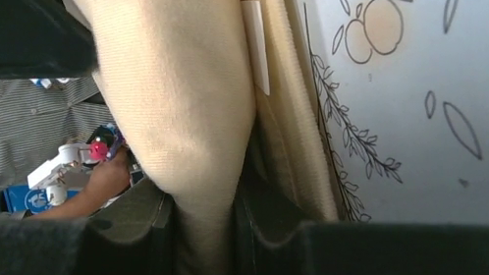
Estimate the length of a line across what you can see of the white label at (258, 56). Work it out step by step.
True span ≈ 2.6 cm
Edge pixels: (250, 1), (264, 92)
Span in pixels = √((264 - 250)² + (92 - 1)²) = 92 px
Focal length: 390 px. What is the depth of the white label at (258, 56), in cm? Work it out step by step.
Distance from the camera = focal length · true span / span in pixels = 390 · 2.6 / 92 = 11.0 cm
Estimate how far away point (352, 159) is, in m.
0.086
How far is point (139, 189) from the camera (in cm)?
9.7
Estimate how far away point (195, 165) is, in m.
0.093
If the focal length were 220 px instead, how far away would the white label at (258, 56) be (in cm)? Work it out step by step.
Distance from the camera = focal length · true span / span in pixels = 220 · 2.6 / 92 = 6.2 cm
